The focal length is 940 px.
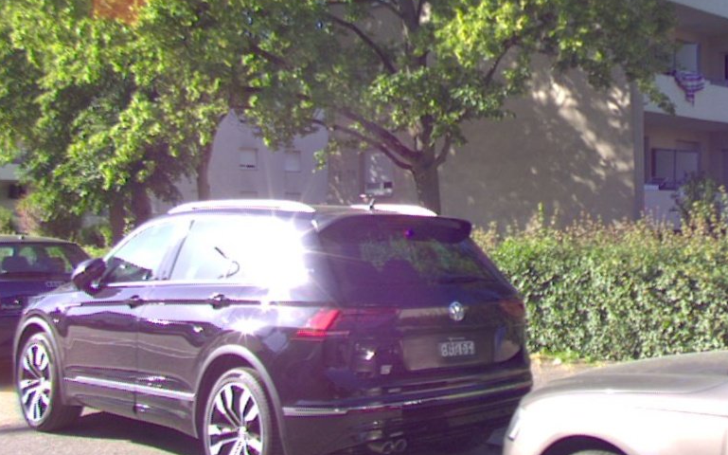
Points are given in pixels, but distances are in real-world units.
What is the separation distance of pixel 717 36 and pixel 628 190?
25.3 ft

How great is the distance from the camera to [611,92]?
70.0ft

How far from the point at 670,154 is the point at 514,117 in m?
4.25

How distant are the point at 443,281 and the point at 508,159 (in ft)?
62.2

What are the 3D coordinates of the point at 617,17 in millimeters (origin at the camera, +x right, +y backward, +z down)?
(4126, -14873, -3334)

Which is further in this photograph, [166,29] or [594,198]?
[594,198]

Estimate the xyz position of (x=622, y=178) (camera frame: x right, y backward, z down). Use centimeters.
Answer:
(594, -2104, -110)

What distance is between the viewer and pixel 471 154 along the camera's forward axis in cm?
2503

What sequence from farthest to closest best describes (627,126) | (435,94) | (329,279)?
(627,126) → (435,94) → (329,279)

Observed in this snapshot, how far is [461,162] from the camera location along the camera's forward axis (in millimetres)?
25354

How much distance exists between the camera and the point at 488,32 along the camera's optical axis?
531 inches

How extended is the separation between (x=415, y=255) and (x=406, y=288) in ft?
1.00

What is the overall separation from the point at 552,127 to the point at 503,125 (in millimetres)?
1644

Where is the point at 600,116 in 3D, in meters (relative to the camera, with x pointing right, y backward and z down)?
(5.56, -21.57, -2.56)

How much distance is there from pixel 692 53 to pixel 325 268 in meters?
20.5

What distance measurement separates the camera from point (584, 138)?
2199cm

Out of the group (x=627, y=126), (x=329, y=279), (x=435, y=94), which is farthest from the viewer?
(x=627, y=126)

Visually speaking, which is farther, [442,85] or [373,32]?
[373,32]

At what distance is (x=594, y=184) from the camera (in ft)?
71.3

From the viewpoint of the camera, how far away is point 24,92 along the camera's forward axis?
29.7m

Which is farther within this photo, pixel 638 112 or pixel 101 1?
pixel 638 112

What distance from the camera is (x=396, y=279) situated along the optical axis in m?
5.26

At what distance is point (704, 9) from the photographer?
23.2 metres
